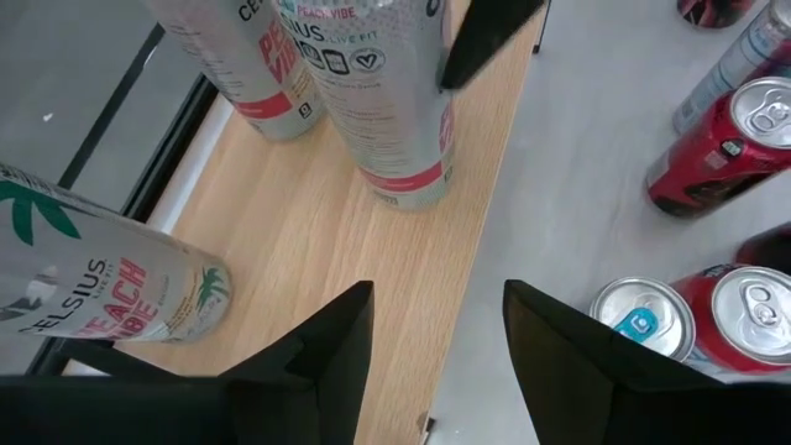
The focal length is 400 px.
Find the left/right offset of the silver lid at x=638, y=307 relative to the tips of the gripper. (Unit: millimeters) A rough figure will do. Right 123 millimeters.
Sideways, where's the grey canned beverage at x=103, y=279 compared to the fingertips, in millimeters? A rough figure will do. Left 118 millimeters.
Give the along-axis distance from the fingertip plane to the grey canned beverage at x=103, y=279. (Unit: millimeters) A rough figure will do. Approximately 32 millimeters.
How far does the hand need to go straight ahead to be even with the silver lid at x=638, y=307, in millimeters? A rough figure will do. Approximately 96 millimeters.
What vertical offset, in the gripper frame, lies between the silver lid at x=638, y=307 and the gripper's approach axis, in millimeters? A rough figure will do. Down 62 millimeters.
